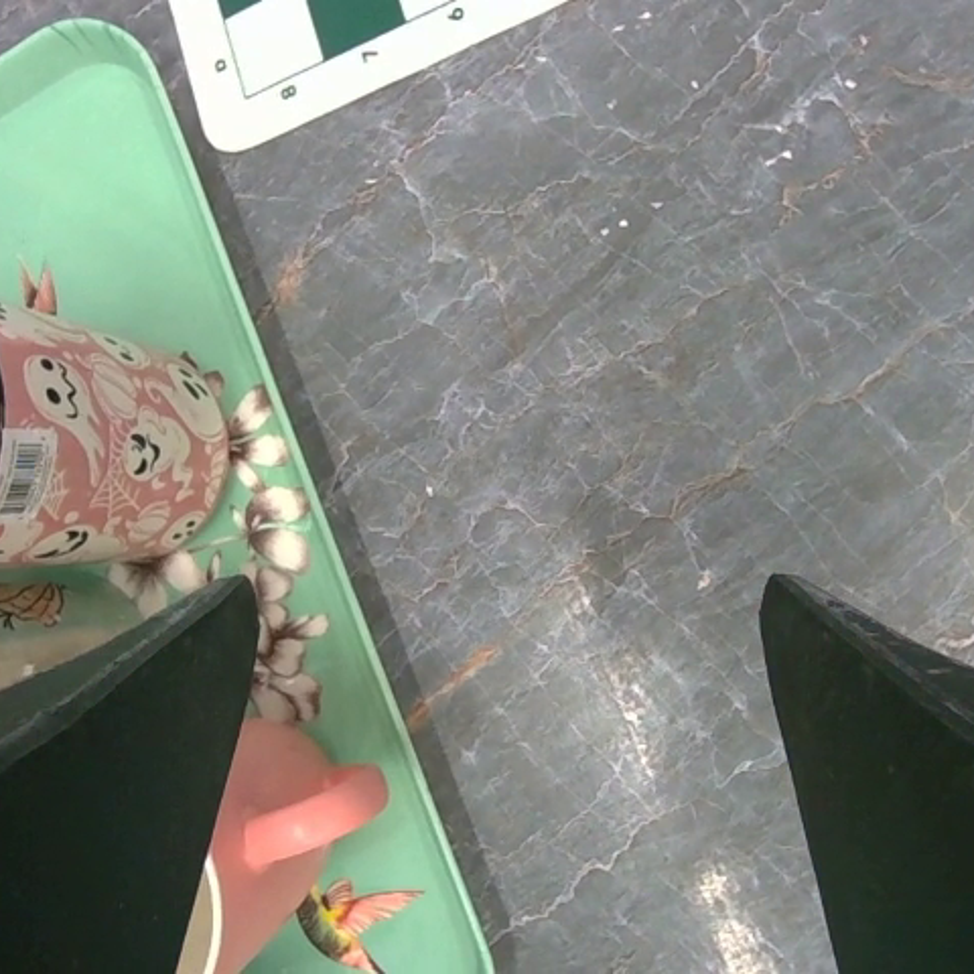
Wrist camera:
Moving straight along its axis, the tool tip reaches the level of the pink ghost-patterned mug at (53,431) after 94 millimetres.
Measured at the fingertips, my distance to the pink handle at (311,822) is 130 millimetres.
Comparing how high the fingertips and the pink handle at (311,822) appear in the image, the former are higher.
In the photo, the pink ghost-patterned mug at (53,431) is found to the left of the gripper.
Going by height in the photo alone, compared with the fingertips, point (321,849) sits lower.
